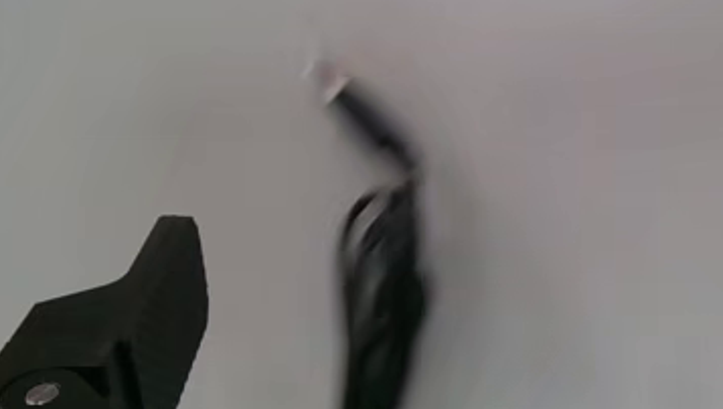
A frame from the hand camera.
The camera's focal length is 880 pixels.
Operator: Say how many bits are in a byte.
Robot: Eight bits.
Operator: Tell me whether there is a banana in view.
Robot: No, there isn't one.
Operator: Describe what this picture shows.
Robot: A blurry, bundled black cable with a silvery connector tip is seen against a plain grey surface, with a dark gripper finger at the lower left.
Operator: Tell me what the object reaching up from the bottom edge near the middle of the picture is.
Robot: It looks like a bundled black cable with a connector at its end.
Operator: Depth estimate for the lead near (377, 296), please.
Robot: The camera is 24.7cm from the lead near (377, 296).
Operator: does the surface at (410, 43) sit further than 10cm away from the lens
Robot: yes
